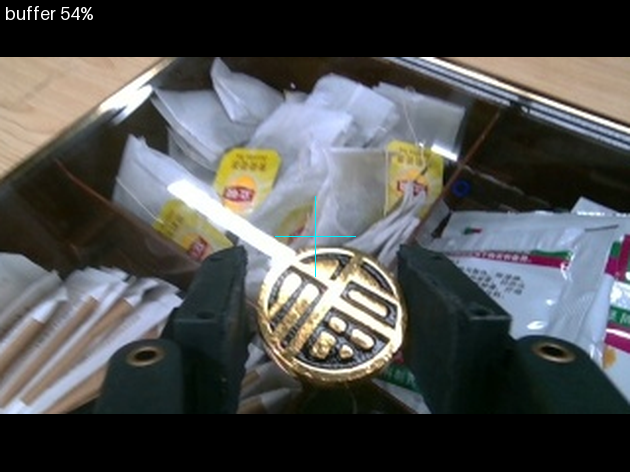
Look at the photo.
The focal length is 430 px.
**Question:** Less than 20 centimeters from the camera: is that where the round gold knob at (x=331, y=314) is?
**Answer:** yes

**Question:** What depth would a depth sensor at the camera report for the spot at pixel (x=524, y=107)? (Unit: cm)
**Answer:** roughly 16.8 centimeters

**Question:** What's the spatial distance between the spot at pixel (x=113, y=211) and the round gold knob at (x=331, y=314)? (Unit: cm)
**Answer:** roughly 10.2 centimeters

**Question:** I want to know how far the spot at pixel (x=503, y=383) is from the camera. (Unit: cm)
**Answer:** roughly 7.2 centimeters

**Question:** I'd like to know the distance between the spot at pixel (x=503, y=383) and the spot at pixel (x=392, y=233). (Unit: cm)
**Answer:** roughly 7.6 centimeters

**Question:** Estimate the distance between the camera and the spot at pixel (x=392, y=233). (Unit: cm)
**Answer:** roughly 14.4 centimeters

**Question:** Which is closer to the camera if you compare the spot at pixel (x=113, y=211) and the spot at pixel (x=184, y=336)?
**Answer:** the spot at pixel (x=184, y=336)

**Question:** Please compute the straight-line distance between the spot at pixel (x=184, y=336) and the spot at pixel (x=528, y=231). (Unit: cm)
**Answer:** roughly 13.7 centimeters

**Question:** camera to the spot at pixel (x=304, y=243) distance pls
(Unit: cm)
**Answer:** roughly 15.0 centimeters

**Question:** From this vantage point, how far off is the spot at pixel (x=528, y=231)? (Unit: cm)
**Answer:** roughly 16.2 centimeters

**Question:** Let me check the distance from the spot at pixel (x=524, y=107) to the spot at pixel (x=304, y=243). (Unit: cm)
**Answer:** roughly 9.9 centimeters

